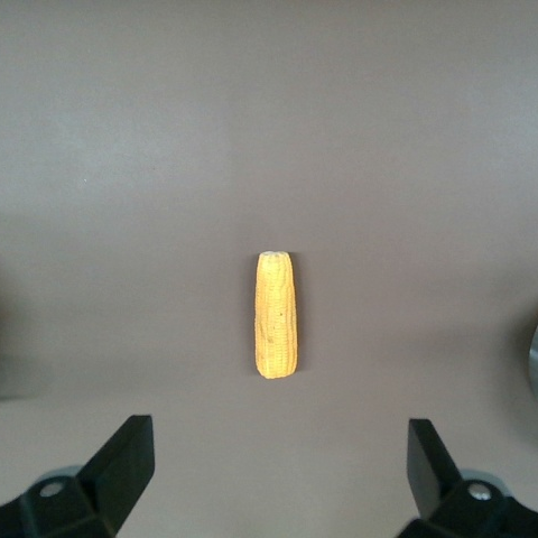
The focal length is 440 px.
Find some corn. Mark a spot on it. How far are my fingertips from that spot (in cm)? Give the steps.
Where the fingertips would meet: at (284, 428), depth: about 16.4 cm
Corn: at (277, 331), depth: about 51.1 cm
Forward = object depth - fingertip depth = 51.1 - 16.4 = 34.7 cm
Right of the fingertips: about -3.1 cm
Down from the fingertips: about 1.1 cm
Distance = sqrt(forward^2 + right^2 + down^2) = sqrt(34.7^2 + (-3.1)^2 + 1.1^2) = 34.9 cm
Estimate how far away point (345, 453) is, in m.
0.584
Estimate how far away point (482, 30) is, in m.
0.490
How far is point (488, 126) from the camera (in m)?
0.509
